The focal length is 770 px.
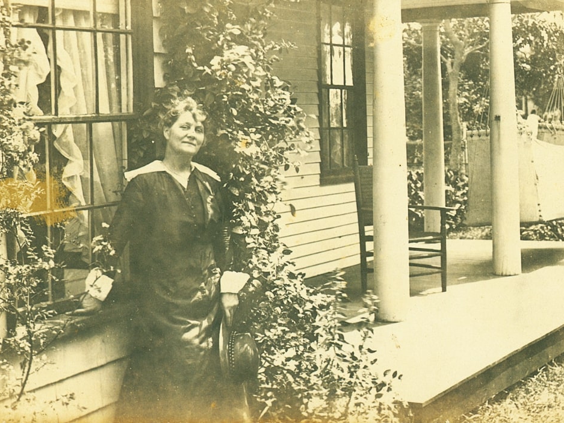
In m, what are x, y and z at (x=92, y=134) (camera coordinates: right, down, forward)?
(-0.92, -0.37, 3.68)

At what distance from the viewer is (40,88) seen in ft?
11.2

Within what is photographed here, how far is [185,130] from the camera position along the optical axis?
3.91m

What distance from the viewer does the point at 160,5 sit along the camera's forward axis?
3.91 metres

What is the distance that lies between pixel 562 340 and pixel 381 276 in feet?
4.91

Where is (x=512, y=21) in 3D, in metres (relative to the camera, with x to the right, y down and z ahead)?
(3.17, -2.61, 10.66)

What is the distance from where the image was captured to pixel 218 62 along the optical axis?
13.3 ft

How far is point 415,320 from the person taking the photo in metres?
5.38

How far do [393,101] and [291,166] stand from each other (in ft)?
5.43

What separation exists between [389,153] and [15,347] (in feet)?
9.03

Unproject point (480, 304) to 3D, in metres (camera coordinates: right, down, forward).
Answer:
(1.51, 0.71, 5.89)

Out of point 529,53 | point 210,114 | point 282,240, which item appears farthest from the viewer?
point 529,53

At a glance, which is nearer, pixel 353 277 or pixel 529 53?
pixel 353 277

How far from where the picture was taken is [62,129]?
11.6 ft

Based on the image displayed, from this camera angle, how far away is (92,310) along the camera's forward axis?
365cm

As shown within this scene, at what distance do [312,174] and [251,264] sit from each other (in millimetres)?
2949

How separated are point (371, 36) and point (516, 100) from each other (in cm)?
710

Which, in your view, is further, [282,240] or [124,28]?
[282,240]

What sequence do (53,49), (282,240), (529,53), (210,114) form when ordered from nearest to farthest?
(53,49), (210,114), (282,240), (529,53)

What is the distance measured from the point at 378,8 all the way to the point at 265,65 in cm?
117

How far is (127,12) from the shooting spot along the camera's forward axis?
3801 millimetres

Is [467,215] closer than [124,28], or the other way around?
[124,28]

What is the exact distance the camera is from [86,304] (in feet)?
11.9
